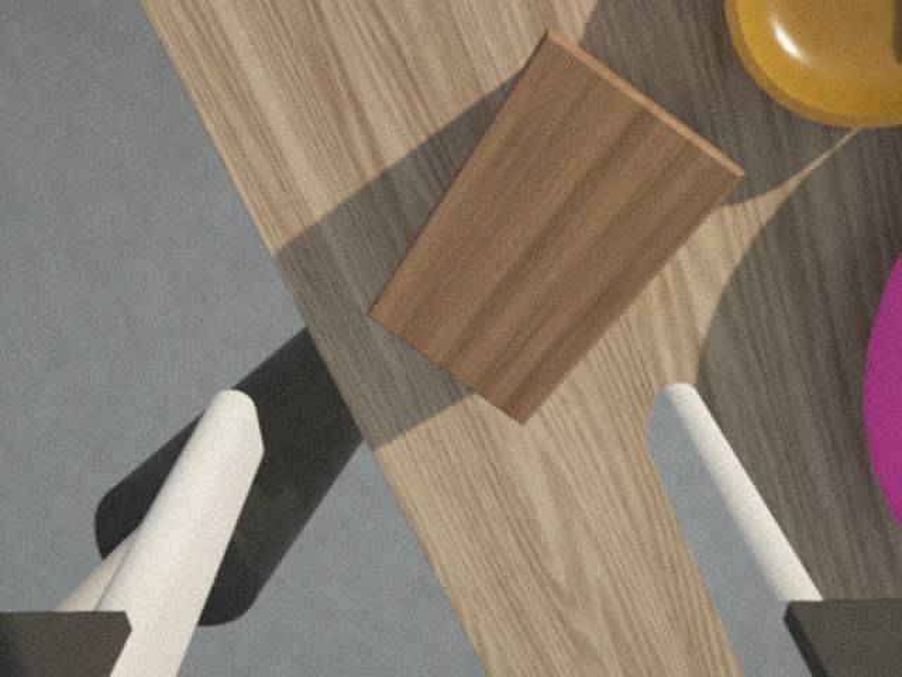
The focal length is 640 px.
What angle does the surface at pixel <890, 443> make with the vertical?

65 degrees

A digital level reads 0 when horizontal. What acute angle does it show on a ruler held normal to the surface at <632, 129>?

90 degrees

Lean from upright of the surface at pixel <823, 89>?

42 degrees

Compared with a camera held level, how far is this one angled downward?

63 degrees

